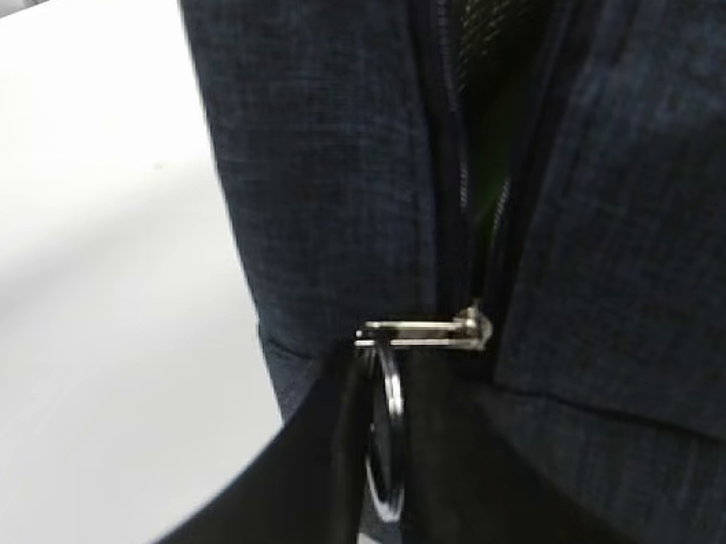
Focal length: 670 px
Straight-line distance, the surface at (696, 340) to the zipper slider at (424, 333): 41 mm.
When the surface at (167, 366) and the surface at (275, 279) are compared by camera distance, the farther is the surface at (167, 366).
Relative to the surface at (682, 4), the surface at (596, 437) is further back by 42 mm.
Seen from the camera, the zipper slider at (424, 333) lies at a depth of 114 mm.
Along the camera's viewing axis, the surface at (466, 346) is 112 mm out.
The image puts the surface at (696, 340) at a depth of 95 mm.
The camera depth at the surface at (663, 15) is 76 mm.
